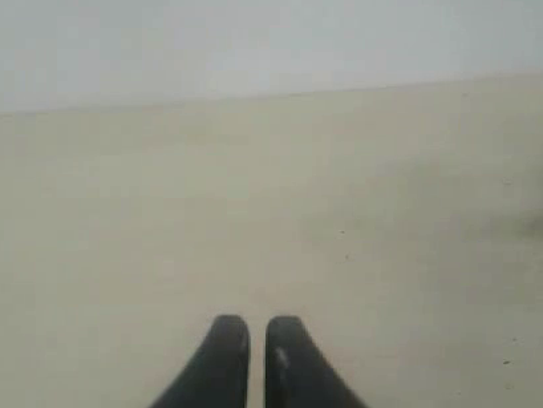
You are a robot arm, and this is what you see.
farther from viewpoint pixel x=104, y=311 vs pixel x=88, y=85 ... pixel x=88, y=85
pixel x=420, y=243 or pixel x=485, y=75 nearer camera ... pixel x=420, y=243
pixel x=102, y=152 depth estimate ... 60.7cm
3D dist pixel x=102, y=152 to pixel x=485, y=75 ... 39.0cm
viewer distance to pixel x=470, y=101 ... 63.0cm
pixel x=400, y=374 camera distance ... 34.5cm
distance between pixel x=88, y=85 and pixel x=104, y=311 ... 33.6cm
